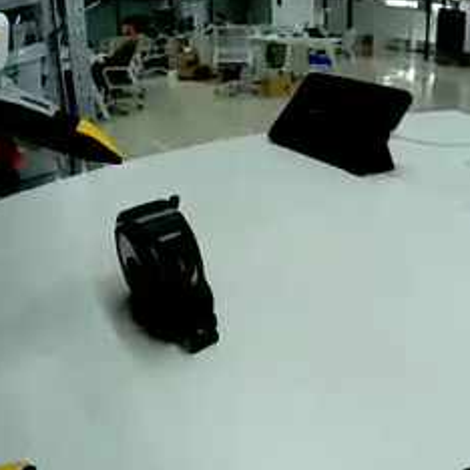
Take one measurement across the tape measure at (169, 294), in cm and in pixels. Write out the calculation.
Actual size ≈ 11.0 cm
Opposite edges: (144, 203), (184, 348)
Size in pixels = √((184 - 144)² + (348 - 203)²) = 150 px
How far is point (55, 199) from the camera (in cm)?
54.0
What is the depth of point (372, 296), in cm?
34.6
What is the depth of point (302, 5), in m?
4.993
